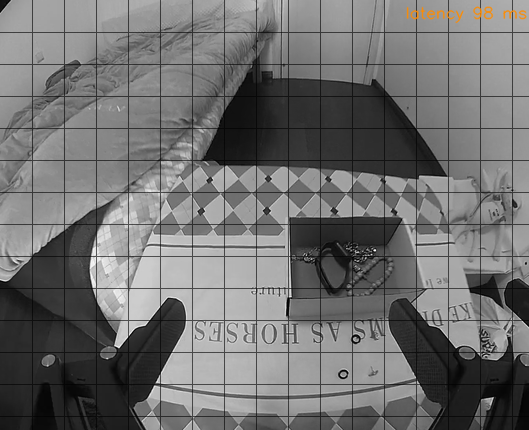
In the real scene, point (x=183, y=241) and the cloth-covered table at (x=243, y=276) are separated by 125 millimeters, point to point.
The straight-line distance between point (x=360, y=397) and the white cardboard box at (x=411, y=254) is 208 millimeters.
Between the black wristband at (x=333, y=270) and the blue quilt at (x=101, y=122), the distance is 502 millimeters.
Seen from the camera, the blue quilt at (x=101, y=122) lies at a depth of 387 millimeters.
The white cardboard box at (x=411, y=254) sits 298 millimeters from the camera.
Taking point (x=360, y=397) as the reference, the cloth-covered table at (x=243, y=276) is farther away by 128 millimeters.
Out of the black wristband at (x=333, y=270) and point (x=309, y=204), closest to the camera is the black wristband at (x=333, y=270).
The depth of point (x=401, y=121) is 1539 millimeters.
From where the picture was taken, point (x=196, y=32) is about 1288 millimeters away.
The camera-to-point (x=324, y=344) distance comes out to 289 millimeters.
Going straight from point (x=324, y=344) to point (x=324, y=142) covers 1245 millimeters.
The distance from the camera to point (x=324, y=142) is 1355 millimeters.
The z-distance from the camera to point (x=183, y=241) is 408 millimeters.
